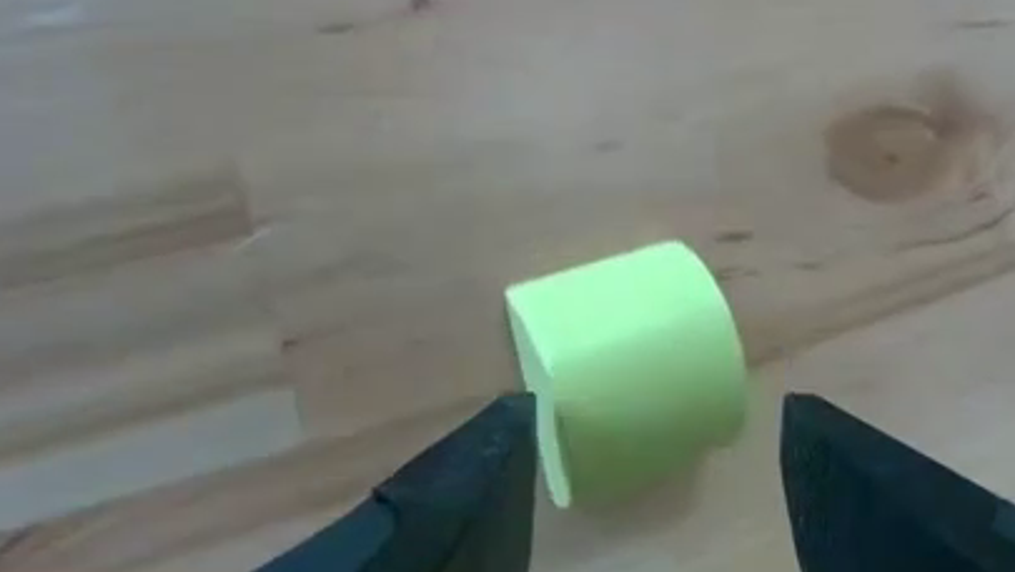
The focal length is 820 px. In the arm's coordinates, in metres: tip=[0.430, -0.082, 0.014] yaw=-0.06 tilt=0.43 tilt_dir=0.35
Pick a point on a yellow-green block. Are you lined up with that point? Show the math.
Yellow-green block: pixel (630, 352)
Going straight down, the gripper lands at: (660, 426)
Offset right in the image ≈ -0.004 m
Offset up in the image ≈ 0.011 m
Image right, in the arm's axes = (cos(yaw), sin(yaw)) = (cos(-0.06), sin(-0.06)) = (0.998, -0.060)
Image up, in the arm's axes = (-sin(yaw), cos(yaw)) = (0.060, 0.998)
Move = offset right × image right + offset up × image up = -0.004 × (0.998, -0.060) + 0.011 × (0.060, 0.998) = (-0.003, 0.011) m
Goal = tip + move = (0.430, -0.082) + (-0.003, 0.011) = (0.427, -0.071) m
Length of the move = √((-0.003)² + 0.011²) = 0.011 m
Lined up (within 0.02 m)? 0.011 < 0.02, so yes
